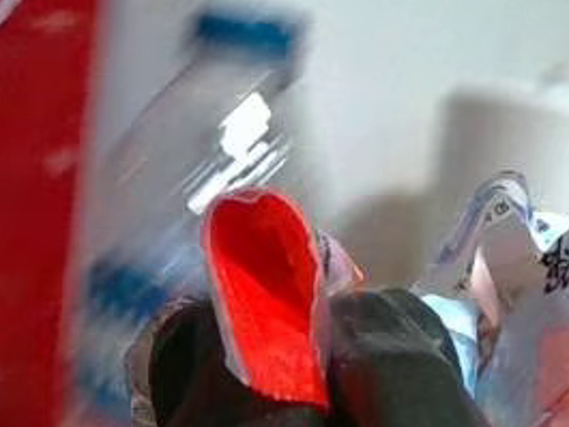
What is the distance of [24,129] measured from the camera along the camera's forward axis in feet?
1.128

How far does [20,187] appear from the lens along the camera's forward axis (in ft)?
1.144

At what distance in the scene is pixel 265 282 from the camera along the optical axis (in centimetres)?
7.9

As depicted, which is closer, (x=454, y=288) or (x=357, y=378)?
(x=357, y=378)

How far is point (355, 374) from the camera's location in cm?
7.2

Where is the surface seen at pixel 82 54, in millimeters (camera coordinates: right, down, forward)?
(-81, -63, 346)

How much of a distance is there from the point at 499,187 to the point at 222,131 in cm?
11.1

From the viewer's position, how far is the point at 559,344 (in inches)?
4.12

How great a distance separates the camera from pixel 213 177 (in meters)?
0.228

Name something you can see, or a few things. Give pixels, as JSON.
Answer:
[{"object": "clear water bottle", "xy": [190, 185]}]

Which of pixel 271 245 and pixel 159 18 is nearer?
pixel 271 245

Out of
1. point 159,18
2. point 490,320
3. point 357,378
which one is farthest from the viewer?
point 159,18

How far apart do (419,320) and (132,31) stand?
0.967 feet

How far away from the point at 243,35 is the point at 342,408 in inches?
6.62

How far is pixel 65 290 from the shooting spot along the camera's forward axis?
36.8 centimetres

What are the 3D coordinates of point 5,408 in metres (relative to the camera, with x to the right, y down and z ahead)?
(-0.120, 0.084, 0.368)

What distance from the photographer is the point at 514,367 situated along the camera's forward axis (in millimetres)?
108

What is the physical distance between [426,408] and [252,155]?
167mm
